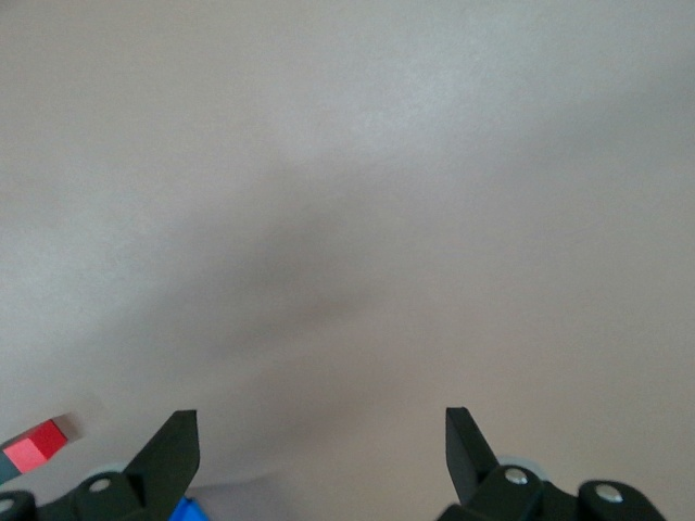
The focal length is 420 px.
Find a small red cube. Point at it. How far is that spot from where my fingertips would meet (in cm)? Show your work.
Where the fingertips would meet: pixel (322, 415), depth ~ 16.4 cm
Small red cube: pixel (37, 445), depth ~ 46.9 cm
Ahead = object depth - fingertip depth = 46.9 - 16.4 = 30.5 cm
Right of the fingertips ~ -34.1 cm
Down from the fingertips ~ 14.7 cm
Distance = sqrt(ahead**2 + right**2 + down**2) = sqrt(30.5**2 + (-34.1)**2 + 14.7**2) = 48.1 cm
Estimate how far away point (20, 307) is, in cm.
46.2
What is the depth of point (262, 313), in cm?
46.4
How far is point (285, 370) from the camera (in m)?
0.482
